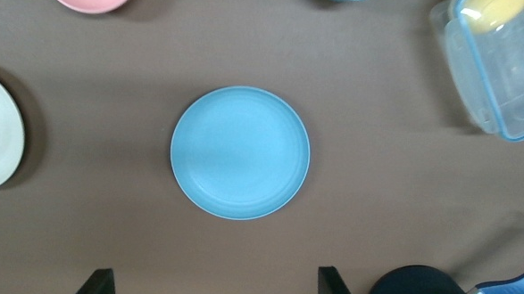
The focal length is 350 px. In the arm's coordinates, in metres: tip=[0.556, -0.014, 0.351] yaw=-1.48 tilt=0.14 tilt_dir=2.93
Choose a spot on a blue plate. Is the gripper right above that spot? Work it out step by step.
Blue plate: at (241, 144)
Going straight down, the gripper lands at: (240, 128)
Offset right in the image ~ 0.002 m
Offset up in the image ~ -0.025 m
Image right, in the arm's axes = (cos(yaw), sin(yaw)) = (cos(-1.48), sin(-1.48)) = (0.091, -0.996)
Image up, in the arm's axes = (-sin(yaw), cos(yaw)) = (0.996, 0.091)
Move = offset right * image right + offset up * image up = 0.002 * (0.091, -0.996) + (-0.025) * (0.996, 0.091) = (-0.025, -0.004) m
Goal = tip + move = (0.556, -0.014) + (-0.025, -0.004) = (0.531, -0.018) m
Distance to move = sqrt((-0.025)**2 + (-0.004)**2) = 0.025 m
Lined up (within 0.02 m)? 0.025 >= 0.02, so no
